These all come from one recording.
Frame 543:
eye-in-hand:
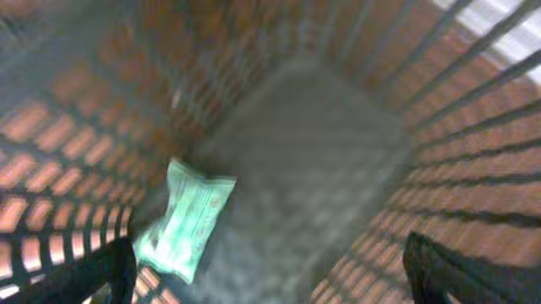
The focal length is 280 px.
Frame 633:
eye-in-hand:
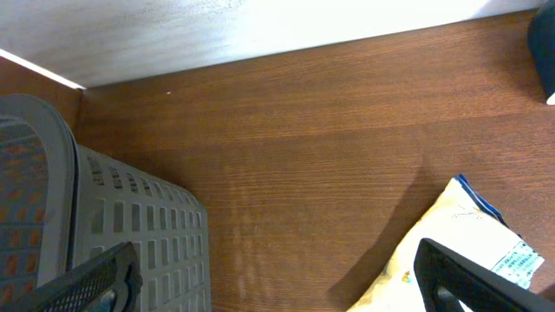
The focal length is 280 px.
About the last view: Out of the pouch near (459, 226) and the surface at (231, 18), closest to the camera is the pouch near (459, 226).
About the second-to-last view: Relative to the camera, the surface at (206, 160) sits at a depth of 347 millimetres.
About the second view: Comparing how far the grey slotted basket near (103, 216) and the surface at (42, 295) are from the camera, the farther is the grey slotted basket near (103, 216).
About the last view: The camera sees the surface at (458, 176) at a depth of 349 millimetres.
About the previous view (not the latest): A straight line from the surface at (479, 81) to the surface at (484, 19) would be 50 millimetres long.
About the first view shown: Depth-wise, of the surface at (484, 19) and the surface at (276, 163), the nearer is the surface at (484, 19).
